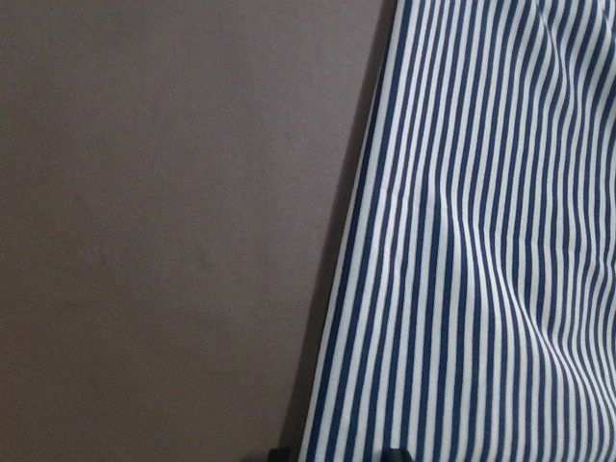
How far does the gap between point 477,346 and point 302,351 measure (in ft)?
0.233

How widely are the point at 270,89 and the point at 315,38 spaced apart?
0.029 metres

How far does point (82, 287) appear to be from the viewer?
0.466ft

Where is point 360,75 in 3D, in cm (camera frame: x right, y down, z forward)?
(2.1, -6.4, 18.2)

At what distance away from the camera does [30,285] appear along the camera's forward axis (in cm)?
13.7

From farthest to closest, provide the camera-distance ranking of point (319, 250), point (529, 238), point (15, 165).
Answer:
point (529, 238)
point (319, 250)
point (15, 165)

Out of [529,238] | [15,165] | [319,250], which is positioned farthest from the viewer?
[529,238]

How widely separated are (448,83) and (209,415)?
165mm

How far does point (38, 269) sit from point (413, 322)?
13.1cm

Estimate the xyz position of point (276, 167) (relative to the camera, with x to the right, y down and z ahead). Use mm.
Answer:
(-12, -24, 167)

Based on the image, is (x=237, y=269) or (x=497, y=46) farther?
(x=497, y=46)

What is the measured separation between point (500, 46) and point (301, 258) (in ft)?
0.457

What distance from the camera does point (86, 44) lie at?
14.9cm

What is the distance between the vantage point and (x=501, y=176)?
0.656 feet

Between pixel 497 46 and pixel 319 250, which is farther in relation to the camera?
pixel 497 46

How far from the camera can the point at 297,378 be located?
162mm

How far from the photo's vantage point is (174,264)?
0.498 feet

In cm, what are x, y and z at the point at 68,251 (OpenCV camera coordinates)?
(-7.6, 0.6, 14.2)

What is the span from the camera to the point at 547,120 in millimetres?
212

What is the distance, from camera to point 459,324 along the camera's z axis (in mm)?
178

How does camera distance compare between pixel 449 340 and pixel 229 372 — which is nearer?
pixel 229 372

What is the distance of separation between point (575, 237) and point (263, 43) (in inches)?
6.38

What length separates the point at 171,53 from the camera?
6.21 inches
